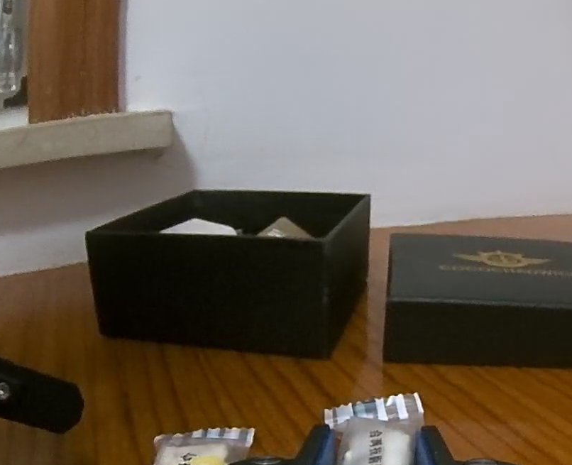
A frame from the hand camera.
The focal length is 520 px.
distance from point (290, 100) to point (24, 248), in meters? 0.252 meters
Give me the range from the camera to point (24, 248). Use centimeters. 39.6 centimeters
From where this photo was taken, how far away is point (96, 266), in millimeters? 263 millimeters
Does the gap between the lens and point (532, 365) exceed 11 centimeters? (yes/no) yes
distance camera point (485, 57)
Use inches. 19.8 inches
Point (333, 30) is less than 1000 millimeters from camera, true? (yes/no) yes
